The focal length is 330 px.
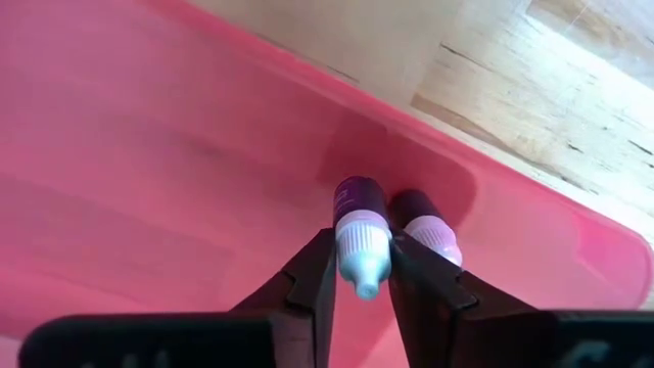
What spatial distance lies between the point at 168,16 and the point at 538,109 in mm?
141

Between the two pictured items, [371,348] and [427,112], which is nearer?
[427,112]

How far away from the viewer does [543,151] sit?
13.8 cm

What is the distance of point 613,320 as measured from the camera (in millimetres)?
35

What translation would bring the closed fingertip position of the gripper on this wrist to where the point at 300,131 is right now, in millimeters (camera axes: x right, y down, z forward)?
(-22, -39, 19)

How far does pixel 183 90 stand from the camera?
120mm

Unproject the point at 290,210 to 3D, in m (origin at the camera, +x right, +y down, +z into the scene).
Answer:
(-0.017, 0.010, 0.140)

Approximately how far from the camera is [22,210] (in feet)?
0.437

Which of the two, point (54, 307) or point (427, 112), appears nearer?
point (427, 112)

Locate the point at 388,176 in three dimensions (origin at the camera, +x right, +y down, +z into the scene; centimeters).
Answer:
(2.4, -0.4, 13.7)

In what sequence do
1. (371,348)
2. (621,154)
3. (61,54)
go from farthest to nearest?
(371,348) → (621,154) → (61,54)

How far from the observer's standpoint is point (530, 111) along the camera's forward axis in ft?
0.429

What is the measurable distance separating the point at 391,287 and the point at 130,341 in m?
0.074

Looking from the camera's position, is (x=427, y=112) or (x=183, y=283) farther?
(x=183, y=283)

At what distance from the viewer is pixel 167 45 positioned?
114mm

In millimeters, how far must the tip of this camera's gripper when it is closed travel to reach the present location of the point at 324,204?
35

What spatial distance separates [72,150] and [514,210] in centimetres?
18.3

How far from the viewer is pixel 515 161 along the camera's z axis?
138 mm

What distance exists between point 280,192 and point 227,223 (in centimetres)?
2.7

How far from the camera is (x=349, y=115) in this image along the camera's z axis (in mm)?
127

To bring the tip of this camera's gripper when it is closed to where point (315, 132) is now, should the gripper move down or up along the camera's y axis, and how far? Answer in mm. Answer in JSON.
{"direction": "up", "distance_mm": 39}

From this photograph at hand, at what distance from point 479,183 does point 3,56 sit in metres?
0.182

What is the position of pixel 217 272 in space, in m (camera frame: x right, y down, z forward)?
(-0.052, 0.039, 0.150)

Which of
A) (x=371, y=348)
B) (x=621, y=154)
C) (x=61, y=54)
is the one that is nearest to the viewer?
(x=61, y=54)

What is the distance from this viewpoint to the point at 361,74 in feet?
0.399

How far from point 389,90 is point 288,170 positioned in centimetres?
5.0

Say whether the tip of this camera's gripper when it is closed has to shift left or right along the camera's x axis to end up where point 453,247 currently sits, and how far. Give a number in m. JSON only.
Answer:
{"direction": "right", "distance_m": 0.028}
